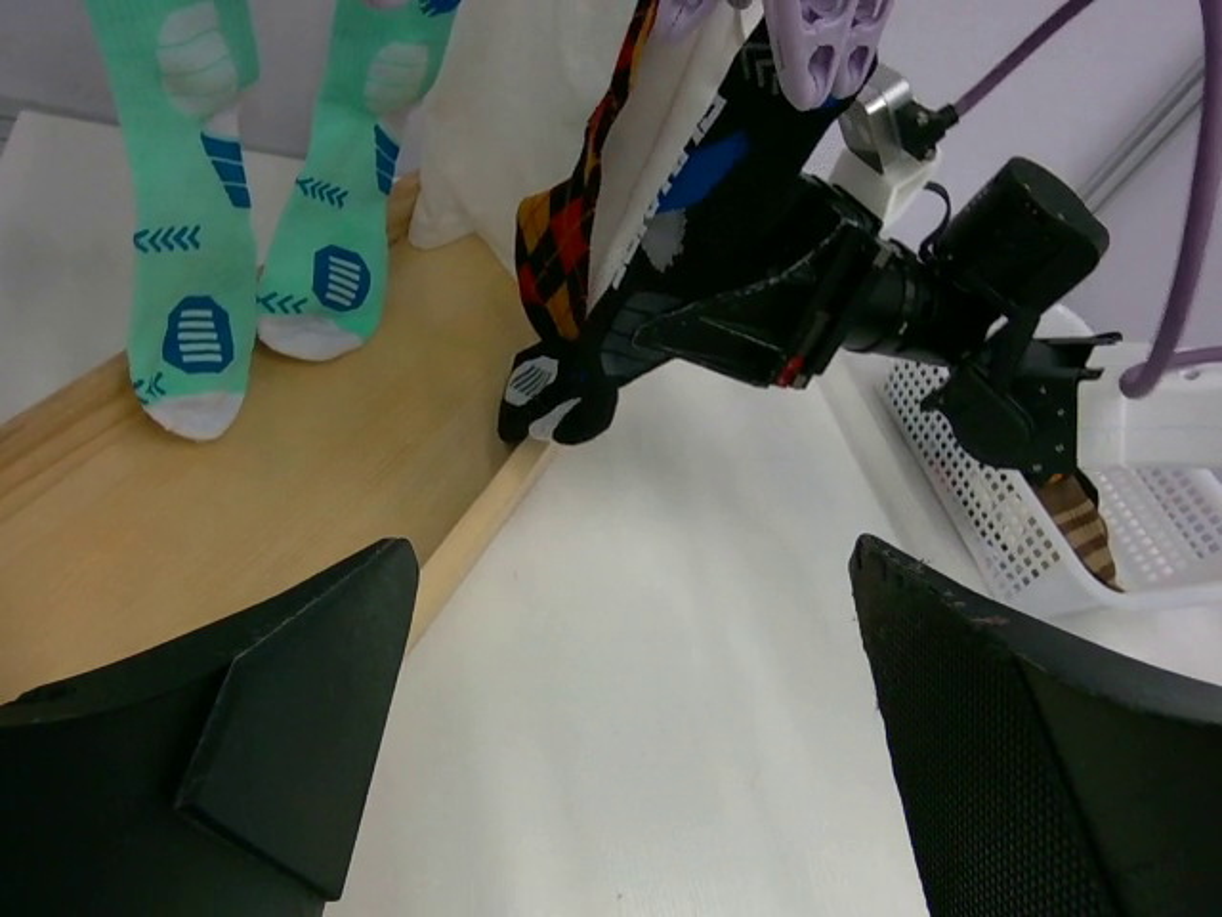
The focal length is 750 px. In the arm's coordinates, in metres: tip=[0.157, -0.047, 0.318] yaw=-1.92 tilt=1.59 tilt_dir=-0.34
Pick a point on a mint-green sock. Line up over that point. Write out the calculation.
Mint-green sock: at (325, 272)
Where the gripper would land: (422, 880)
Error right in the picture ~ -0.142 m
Error up in the picture ~ 0.353 m
Picture right, in the arm's axes = (cos(yaw), sin(yaw)) = (cos(-1.92), sin(-1.92)) = (-0.342, -0.940)
Picture up, in the arm's axes = (-sin(yaw), cos(yaw)) = (0.940, -0.342)
Move = error right * picture right + error up * picture up = -0.142 * (-0.342, -0.940) + 0.353 * (0.940, -0.342) = (0.380, 0.013) m
Target = tip + move = (0.157, -0.047) + (0.380, 0.013) = (0.537, -0.034) m
Distance to move = sqrt(0.380**2 + 0.013**2) = 0.380 m
Lined up already (within 0.02 m)? 0.380 >= 0.02, so no
